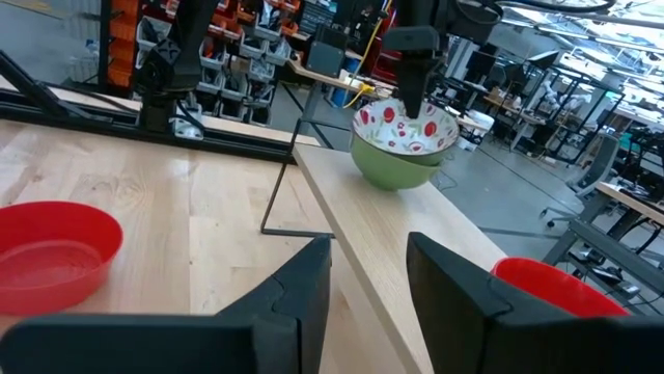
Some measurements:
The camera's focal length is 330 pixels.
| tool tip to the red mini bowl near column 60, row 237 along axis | 0.213 m |
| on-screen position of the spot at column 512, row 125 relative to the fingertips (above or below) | above |
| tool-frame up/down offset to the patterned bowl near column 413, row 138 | down: 0.035 m |
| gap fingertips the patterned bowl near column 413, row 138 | 0.341 m |
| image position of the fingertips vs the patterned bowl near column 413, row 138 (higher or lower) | lower |
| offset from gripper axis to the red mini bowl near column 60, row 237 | left: 0.302 m, then down: 0.116 m |
